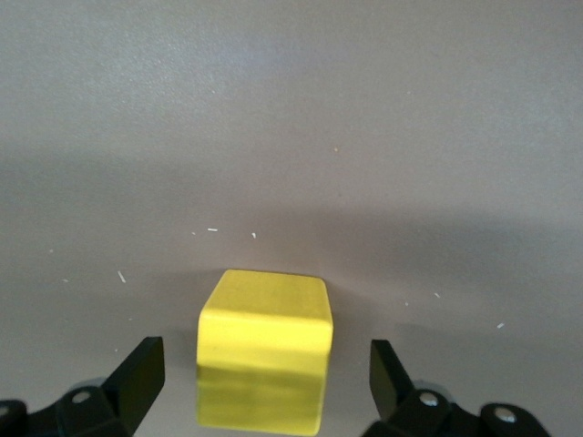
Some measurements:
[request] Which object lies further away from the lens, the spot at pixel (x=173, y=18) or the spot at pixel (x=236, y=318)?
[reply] spot at pixel (x=173, y=18)
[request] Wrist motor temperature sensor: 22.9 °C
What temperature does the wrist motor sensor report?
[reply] 22.9 °C
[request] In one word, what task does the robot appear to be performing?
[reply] Grasping
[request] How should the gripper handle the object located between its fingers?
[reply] It should close evenly on two opposite sides and lift gently.
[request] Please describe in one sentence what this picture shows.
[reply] A yellow block with rounded edges rests on a plain grey surface scattered with small pale specks, between two black gripper fingers.
